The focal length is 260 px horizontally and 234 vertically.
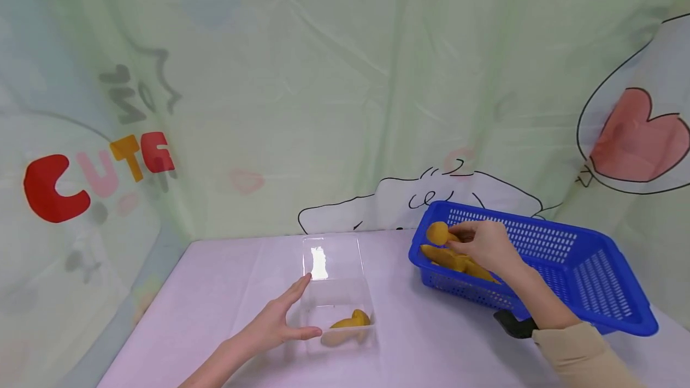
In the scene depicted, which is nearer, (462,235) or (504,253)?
(504,253)

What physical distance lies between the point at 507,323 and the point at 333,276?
32.4 centimetres

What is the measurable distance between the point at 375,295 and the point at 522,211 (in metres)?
0.52

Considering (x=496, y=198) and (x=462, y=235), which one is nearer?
(x=462, y=235)

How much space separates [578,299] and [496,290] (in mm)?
205

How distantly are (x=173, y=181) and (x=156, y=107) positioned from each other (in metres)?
0.20

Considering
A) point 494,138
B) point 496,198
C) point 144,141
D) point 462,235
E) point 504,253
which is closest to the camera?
point 504,253

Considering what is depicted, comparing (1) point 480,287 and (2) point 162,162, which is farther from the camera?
(2) point 162,162

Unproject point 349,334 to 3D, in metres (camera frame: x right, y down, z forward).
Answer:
(0.007, 0.271, 0.455)

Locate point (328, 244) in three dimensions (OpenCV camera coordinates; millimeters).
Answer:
(-45, 149, 684)

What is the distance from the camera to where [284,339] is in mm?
377

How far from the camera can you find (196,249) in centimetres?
67.7

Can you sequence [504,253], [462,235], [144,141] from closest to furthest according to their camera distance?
[504,253]
[462,235]
[144,141]

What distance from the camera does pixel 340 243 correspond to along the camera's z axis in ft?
2.25

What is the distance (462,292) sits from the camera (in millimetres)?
522

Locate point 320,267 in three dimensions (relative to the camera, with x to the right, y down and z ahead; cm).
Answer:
(-5.8, 19.0, 60.3)

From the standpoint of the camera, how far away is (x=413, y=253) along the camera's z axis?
523mm

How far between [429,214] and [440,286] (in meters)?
0.19

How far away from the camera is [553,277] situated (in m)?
0.60

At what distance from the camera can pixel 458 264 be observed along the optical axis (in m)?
0.52

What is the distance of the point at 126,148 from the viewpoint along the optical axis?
47.4cm

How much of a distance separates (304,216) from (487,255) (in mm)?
446

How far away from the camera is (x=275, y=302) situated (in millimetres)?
402
